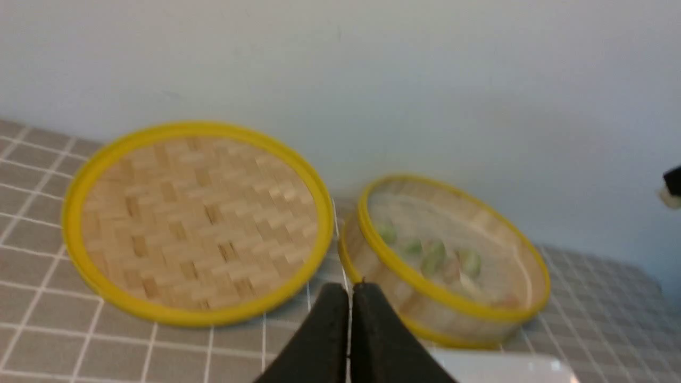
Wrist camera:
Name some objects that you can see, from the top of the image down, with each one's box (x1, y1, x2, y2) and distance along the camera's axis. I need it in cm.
- round woven bamboo tray: [62, 122, 333, 326], 49.7 cm
- round woven bamboo tray: [338, 176, 550, 348], 66.1 cm
- green vegetable: [377, 223, 397, 245], 59.0 cm
- green vegetable: [403, 239, 423, 255], 59.2 cm
- green vegetable: [421, 241, 446, 278], 59.7 cm
- green vegetable: [457, 249, 481, 278], 60.0 cm

